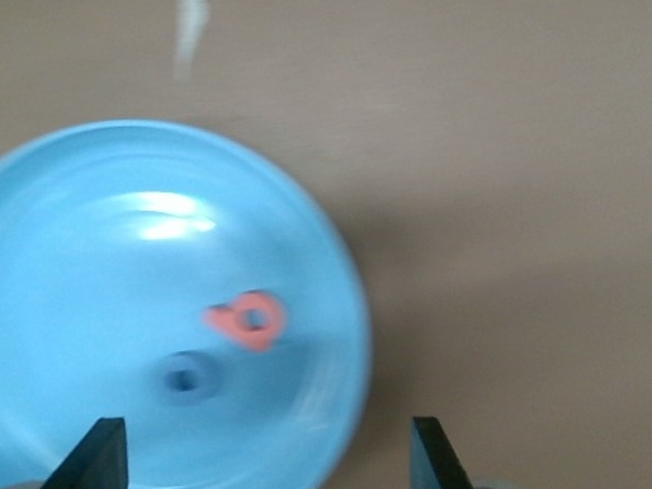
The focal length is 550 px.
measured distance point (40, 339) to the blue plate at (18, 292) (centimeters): 2.3
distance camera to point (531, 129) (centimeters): 25.5
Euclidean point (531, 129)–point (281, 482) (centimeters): 19.9
